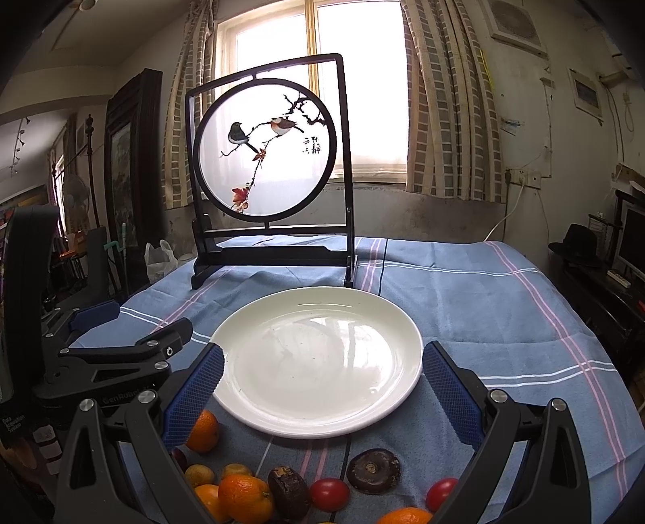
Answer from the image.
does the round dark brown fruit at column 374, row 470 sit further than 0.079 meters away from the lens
Yes.
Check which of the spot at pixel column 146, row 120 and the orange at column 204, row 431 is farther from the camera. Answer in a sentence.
I'd go with the spot at pixel column 146, row 120.
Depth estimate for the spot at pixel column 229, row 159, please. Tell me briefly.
0.439 meters from the camera.
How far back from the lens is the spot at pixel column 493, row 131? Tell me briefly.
Maybe 0.676 meters.
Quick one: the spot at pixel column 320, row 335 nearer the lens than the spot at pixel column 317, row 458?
No.
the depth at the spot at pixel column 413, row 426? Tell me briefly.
Maybe 0.193 meters.
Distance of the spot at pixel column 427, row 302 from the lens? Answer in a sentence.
The camera is 0.397 meters from the spot at pixel column 427, row 302.
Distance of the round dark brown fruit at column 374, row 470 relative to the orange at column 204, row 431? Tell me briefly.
Approximately 0.146 meters.
